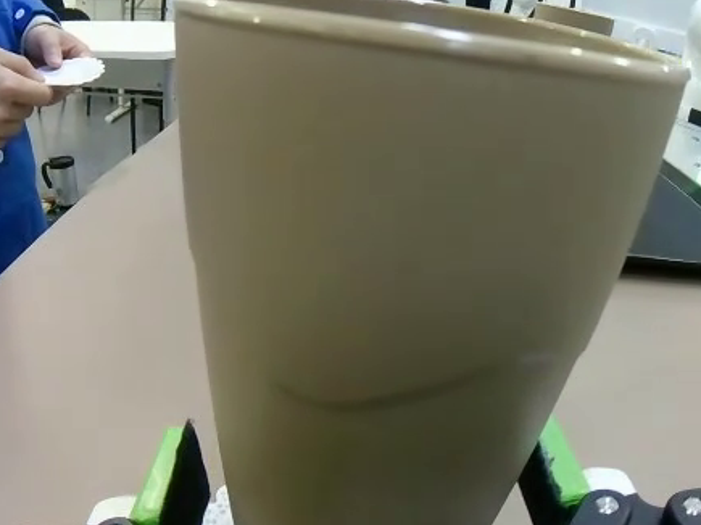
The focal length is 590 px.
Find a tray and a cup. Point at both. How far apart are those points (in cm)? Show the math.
Tray: pixel (688, 234), depth ~ 44.5 cm
Cup: pixel (418, 177), depth ~ 6.4 cm
Offset across the image ~ 26.9 cm
Depth offset = 44.5 - 6.4 = 38.1 cm
Total distance = sqrt(offset across the image**2 + depth offset**2) = sqrt(26.9**2 + 38.1**2) = 46.6 cm
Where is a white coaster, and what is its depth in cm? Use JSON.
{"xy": [84, 70], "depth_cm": 49.3}
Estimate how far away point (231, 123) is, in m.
0.070
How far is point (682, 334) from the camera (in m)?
0.310
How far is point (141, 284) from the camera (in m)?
0.299
